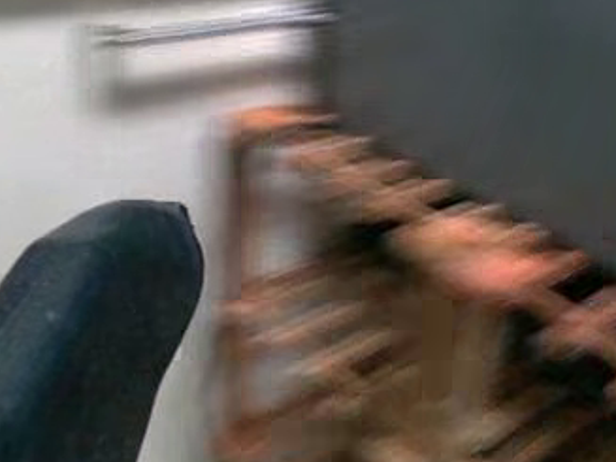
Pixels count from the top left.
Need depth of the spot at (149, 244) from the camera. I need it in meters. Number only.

0.087

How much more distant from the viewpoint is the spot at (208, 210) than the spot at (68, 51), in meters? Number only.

0.143

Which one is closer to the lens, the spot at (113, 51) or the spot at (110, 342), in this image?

spot at (110, 342)

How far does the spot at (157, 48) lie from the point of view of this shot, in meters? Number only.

0.560

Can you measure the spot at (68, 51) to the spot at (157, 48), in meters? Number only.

0.068

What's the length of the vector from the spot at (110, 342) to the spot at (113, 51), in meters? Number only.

0.494

